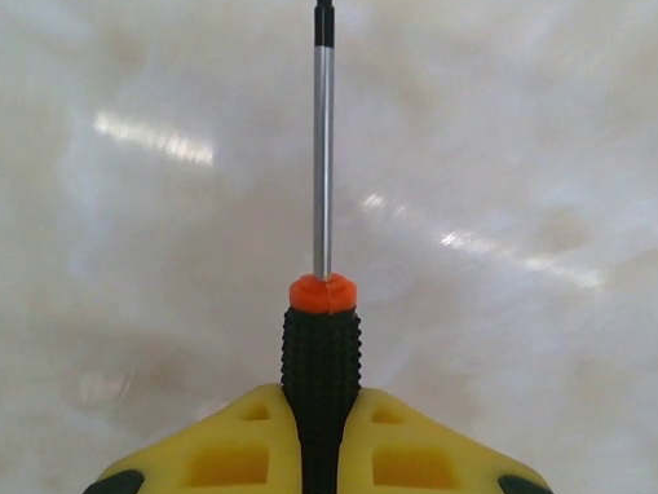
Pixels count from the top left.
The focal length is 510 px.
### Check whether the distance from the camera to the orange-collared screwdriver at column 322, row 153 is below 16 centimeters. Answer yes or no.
Yes

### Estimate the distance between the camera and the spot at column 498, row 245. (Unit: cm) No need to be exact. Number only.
14

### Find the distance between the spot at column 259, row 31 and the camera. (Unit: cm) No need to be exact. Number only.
12

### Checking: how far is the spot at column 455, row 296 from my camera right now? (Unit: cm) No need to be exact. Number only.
14

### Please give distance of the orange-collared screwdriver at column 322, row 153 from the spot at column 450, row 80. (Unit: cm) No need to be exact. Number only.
6

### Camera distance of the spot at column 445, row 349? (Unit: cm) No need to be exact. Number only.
14

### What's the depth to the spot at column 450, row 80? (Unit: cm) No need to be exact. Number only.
13

